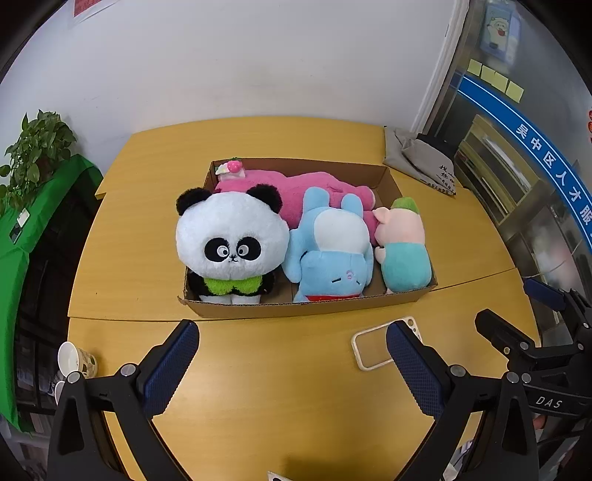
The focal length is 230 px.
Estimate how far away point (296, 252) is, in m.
0.369
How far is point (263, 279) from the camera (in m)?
0.358
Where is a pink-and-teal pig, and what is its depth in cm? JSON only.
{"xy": [403, 248], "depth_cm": 37.6}
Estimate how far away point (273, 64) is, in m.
0.612
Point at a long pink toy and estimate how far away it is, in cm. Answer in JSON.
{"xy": [296, 189], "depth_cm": 41.4}
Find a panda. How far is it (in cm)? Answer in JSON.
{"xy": [231, 241], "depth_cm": 28.1}
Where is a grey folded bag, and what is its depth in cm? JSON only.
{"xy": [422, 161], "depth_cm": 68.7}
